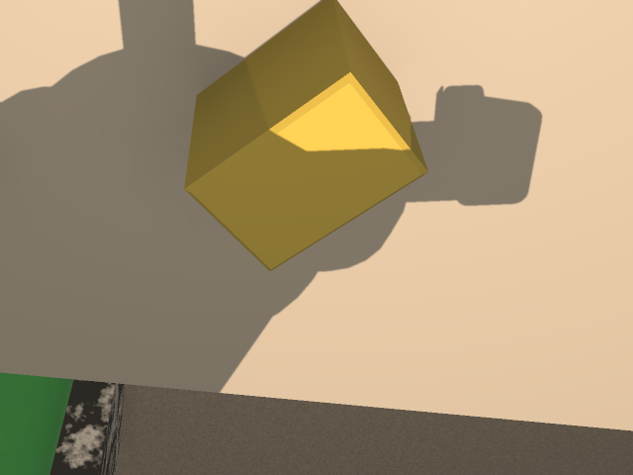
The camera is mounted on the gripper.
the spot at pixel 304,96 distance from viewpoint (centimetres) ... 15.7
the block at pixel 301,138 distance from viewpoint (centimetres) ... 15.7
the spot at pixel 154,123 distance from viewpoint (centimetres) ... 20.5
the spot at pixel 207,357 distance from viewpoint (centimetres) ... 25.9
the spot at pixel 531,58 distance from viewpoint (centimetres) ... 20.1
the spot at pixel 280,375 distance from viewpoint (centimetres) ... 26.6
